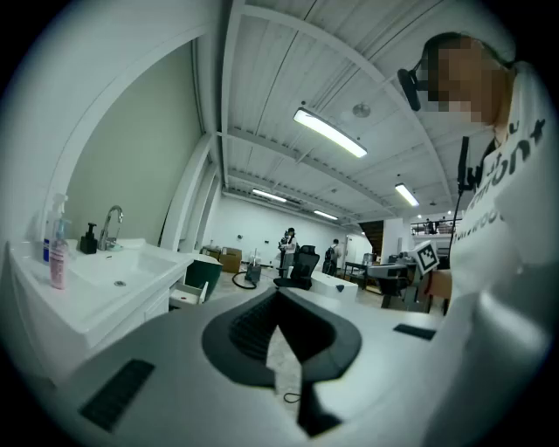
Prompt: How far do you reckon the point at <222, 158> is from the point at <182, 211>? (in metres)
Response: approx. 1.76 m

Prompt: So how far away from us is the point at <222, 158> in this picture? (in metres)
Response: approx. 2.70 m

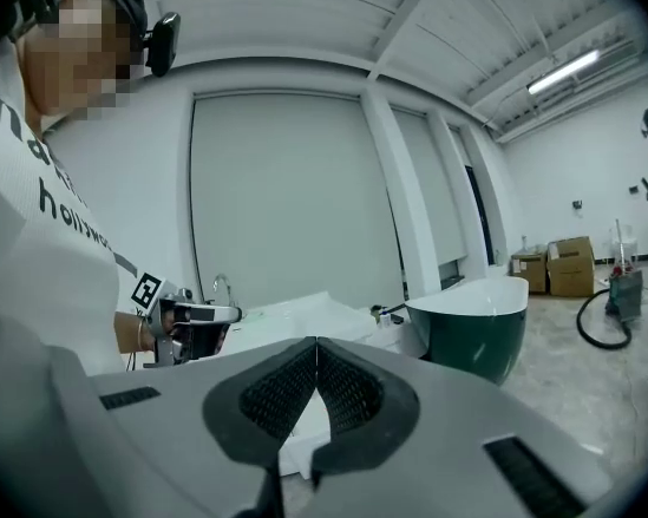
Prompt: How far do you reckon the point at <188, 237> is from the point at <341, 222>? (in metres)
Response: approx. 0.87 m

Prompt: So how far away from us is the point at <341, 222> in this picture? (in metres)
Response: approx. 0.96 m

